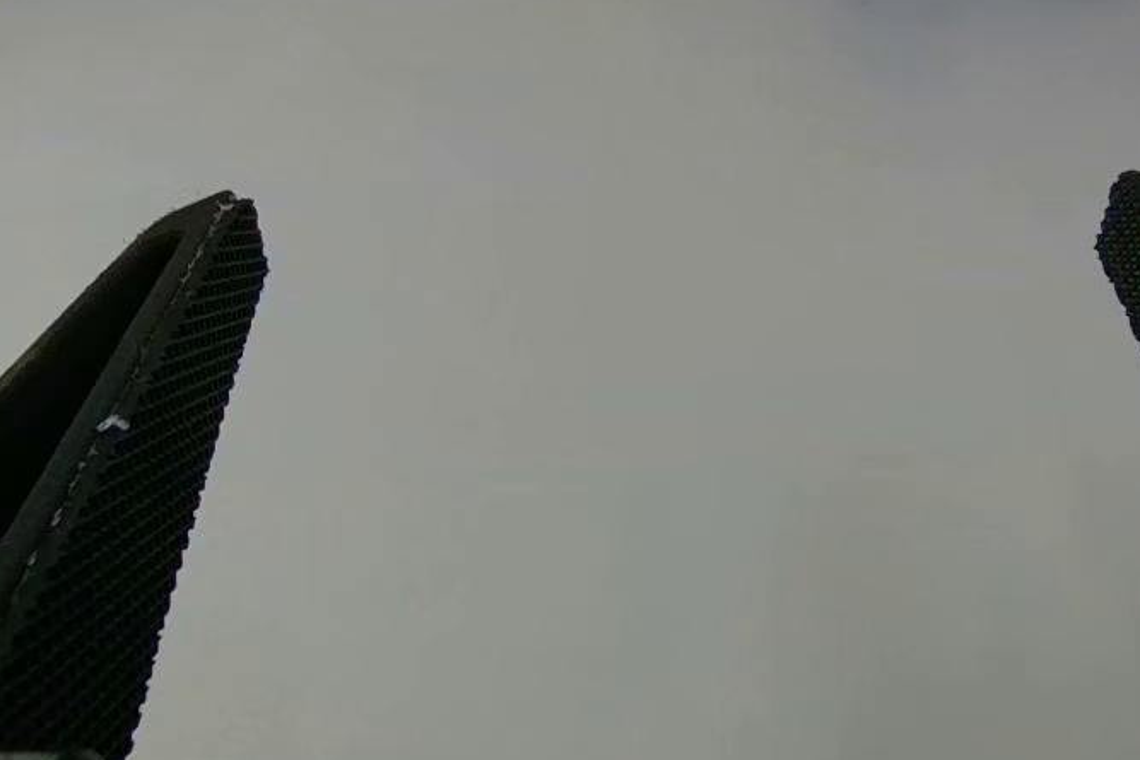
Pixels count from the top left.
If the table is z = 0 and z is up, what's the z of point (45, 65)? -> Its height is 0.0 centimeters.
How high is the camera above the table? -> The camera is at 21.2 centimeters.
